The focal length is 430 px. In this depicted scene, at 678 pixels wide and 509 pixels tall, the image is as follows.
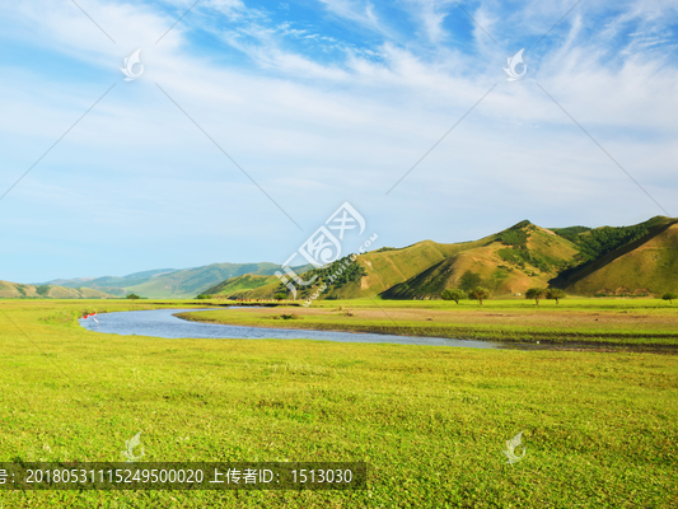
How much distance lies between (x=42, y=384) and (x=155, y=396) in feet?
20.1

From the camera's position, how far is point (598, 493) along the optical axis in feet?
35.6

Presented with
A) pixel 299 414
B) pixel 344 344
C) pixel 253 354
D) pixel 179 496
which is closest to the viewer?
pixel 179 496

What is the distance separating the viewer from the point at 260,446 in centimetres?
1310

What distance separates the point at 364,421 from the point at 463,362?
17201 millimetres

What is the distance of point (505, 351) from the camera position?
3832cm

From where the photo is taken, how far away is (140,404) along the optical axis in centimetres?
1738

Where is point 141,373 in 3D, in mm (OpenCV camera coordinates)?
(-10972, 6651, 23306)

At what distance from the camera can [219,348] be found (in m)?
37.6

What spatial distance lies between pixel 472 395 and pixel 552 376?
8.92 metres

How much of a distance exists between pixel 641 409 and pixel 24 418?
24.0 m

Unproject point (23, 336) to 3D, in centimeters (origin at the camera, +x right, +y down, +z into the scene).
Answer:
(-3132, 821, 4122)

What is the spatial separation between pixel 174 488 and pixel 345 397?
970cm

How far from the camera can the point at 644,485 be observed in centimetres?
1138

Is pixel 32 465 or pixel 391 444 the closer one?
pixel 32 465

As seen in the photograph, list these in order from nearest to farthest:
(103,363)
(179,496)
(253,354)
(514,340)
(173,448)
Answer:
1. (179,496)
2. (173,448)
3. (103,363)
4. (253,354)
5. (514,340)

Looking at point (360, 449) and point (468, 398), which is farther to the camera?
point (468, 398)

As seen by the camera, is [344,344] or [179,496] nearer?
[179,496]

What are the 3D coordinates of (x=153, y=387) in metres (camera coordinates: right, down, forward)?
(-9.01, 6.48, 20.34)

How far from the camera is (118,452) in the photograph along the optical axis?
12144 mm

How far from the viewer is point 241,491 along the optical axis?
10519 millimetres

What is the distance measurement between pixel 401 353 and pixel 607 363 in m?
15.0

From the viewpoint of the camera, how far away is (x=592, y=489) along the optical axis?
11046 mm
